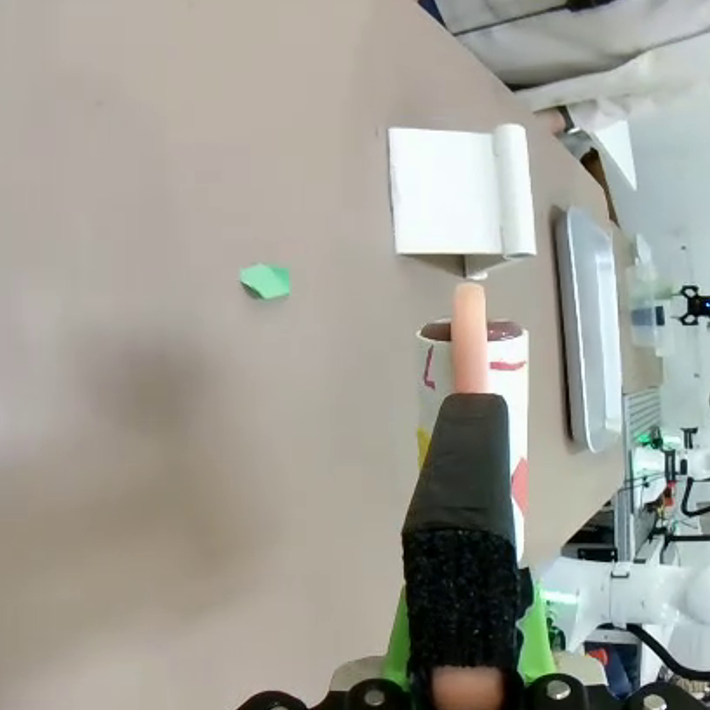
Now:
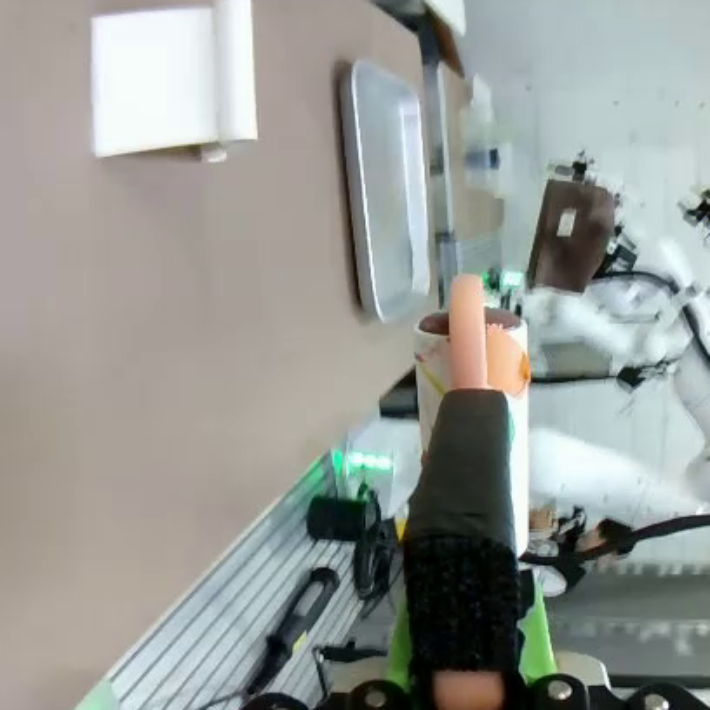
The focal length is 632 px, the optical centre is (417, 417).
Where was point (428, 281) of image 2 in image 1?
[620, 423]
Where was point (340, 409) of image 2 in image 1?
[550, 530]
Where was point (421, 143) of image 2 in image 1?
[615, 289]
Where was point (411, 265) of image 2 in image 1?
[604, 404]
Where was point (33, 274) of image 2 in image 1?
[346, 341]
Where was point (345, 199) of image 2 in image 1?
[560, 333]
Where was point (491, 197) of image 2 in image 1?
[654, 355]
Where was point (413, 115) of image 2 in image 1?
[607, 263]
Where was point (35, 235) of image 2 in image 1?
[349, 308]
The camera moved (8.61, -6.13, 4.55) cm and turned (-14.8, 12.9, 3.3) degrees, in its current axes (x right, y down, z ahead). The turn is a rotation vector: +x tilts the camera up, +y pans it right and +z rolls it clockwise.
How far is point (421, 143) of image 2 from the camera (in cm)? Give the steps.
Match in image 1: (615, 289)
Lens distortion: too large to triangulate
Depth by eye ≈ 98.8 cm
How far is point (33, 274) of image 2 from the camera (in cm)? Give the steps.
Match in image 1: (346, 341)
Lens distortion: too large to triangulate
Depth by eye ≈ 32.0 cm
